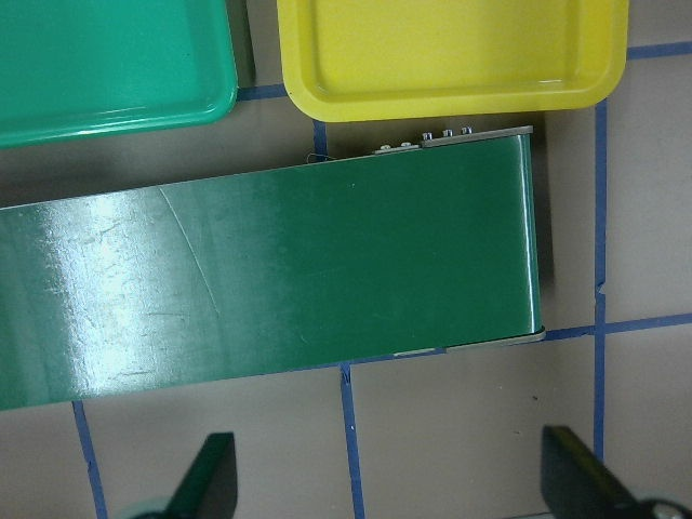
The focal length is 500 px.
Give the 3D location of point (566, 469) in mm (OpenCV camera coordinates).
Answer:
(55, 55, 129)

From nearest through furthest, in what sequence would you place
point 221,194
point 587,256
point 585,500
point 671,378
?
point 585,500 < point 221,194 < point 587,256 < point 671,378

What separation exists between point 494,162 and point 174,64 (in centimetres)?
25.8

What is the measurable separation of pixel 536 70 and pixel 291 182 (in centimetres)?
22.4

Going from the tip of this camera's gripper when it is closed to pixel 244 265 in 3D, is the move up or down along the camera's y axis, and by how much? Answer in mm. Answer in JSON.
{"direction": "up", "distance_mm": 53}

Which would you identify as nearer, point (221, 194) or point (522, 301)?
point (221, 194)

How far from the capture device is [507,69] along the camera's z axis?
1.331 feet

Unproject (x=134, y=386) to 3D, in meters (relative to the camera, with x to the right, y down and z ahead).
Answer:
(-0.163, 0.098, 0.374)

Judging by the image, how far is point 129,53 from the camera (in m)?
0.39

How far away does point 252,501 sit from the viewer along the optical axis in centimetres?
47.7

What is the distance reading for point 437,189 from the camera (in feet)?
1.17

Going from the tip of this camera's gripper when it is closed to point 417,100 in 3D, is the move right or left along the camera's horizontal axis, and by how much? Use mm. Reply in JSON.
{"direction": "right", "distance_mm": 40}

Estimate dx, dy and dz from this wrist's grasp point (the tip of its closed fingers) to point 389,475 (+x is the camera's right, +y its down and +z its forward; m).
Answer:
(0.025, 0.150, 0.319)

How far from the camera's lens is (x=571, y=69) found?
404 mm

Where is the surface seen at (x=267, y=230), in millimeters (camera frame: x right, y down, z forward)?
(-60, -18, 358)

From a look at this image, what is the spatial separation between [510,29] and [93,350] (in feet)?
1.33

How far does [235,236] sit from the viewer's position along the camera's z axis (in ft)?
1.17

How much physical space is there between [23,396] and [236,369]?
16.1 cm

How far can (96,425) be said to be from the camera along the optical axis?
1.486 feet

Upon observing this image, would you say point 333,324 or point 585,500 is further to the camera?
point 333,324

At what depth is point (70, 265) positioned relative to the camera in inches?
14.02

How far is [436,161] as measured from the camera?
0.35 metres

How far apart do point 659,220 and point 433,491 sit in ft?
1.07

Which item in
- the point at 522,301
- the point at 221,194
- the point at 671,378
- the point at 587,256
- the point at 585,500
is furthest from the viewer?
the point at 671,378

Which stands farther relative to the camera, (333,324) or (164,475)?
(164,475)

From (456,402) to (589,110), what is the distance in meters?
0.28

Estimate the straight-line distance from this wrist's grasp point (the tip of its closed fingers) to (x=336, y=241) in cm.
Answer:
21.5
